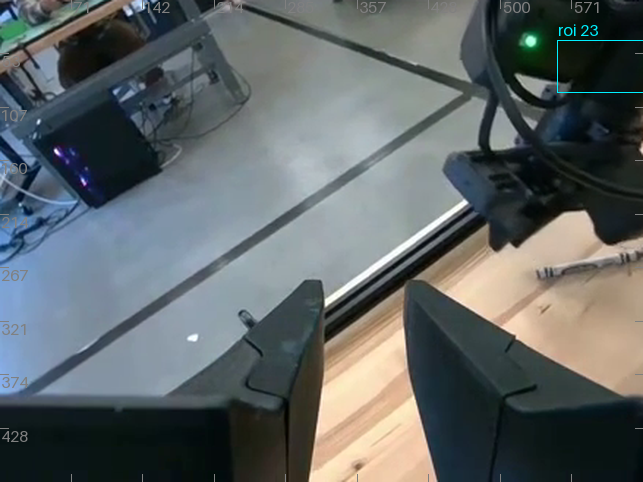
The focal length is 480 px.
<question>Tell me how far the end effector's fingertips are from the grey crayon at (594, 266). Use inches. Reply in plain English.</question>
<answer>The grey crayon at (594, 266) is located 14.8 inches from the end effector's fingertips.</answer>
